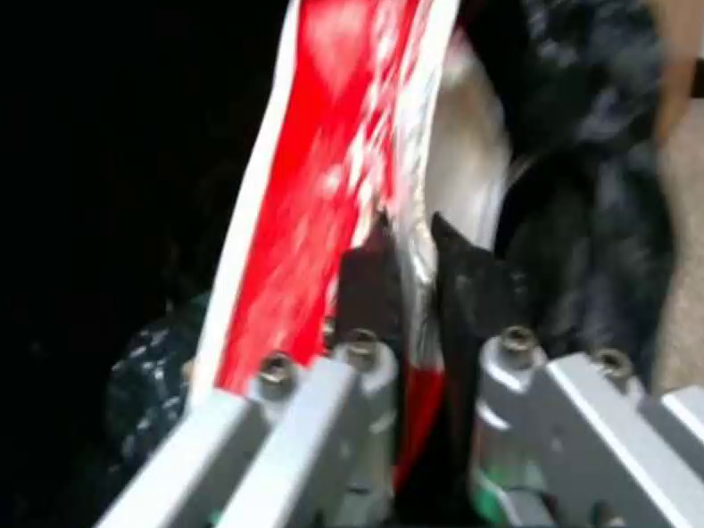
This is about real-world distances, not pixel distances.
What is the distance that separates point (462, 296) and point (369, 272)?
0.078ft

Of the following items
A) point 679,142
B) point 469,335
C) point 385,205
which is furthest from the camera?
point 679,142

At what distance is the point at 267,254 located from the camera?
0.490ft

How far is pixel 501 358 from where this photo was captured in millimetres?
87

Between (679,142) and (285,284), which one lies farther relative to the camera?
(679,142)

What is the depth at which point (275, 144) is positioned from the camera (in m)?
0.161

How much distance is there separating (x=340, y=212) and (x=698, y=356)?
403mm

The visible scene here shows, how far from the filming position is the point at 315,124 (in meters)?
0.160

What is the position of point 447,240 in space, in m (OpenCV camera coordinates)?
(0.027, -0.005, 0.122)

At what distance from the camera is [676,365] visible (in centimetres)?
38.0

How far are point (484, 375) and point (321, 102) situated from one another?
10.4 cm

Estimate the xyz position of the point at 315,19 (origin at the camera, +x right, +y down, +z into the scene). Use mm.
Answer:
(-14, -72, 169)

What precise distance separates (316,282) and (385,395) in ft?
0.195

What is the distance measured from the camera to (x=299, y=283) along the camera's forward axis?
0.142 m

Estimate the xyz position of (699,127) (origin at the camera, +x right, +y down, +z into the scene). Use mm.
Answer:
(540, -159, 641)

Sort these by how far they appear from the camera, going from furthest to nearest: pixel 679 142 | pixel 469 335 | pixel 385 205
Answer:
1. pixel 679 142
2. pixel 385 205
3. pixel 469 335

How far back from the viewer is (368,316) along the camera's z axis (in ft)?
0.324

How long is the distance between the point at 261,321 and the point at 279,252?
1.9 centimetres

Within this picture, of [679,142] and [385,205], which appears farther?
[679,142]

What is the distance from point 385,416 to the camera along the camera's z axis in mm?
87

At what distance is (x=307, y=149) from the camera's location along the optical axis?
15.8 cm

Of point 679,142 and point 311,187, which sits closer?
point 311,187
